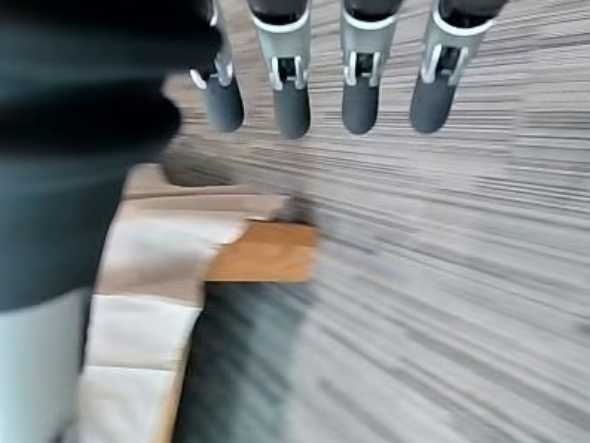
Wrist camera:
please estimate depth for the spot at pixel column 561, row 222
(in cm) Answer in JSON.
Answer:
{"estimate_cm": 59.2}
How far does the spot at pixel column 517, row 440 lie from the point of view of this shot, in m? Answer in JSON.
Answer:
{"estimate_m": 0.623}
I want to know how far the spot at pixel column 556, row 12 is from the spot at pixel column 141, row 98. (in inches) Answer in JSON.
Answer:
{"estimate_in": 27.9}
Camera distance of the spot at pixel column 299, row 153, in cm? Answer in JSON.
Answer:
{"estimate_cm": 105.2}
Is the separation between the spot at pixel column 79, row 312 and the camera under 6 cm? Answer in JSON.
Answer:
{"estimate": false}
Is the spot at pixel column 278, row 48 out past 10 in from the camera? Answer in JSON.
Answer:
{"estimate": false}
